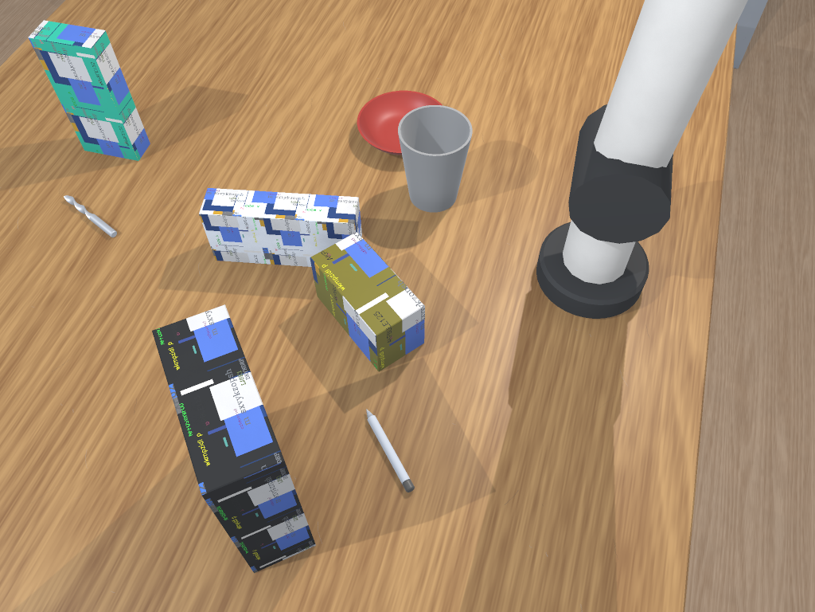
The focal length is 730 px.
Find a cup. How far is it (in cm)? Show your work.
Location: (434, 170)
Opposite edges: (416, 206), (441, 105)
Size in pixels = sqrt((441 - 416)^2 + (206 - 105)^2) = 104 px
Actual size ≈ 12.7 cm
Distance from the camera = focal length * actual size / size in pixels = 730 * 12.7 / 104 = 89.1 cm
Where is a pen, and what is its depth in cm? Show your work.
Location: (390, 453)
Opposite edges: (366, 409), (411, 490)
Size in pixels = sqrt((411 - 366)^2 + (490 - 409)^2) = 93 px
Actual size ≈ 9.7 cm
Distance from the camera = focal length * actual size / size in pixels = 730 * 9.7 / 93 = 76.1 cm
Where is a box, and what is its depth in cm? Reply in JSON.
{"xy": [275, 225], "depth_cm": 81.8}
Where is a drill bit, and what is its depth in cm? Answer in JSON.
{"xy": [91, 217], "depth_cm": 91.4}
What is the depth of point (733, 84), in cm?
223.8
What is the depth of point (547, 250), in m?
0.844
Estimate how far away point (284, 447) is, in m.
0.745
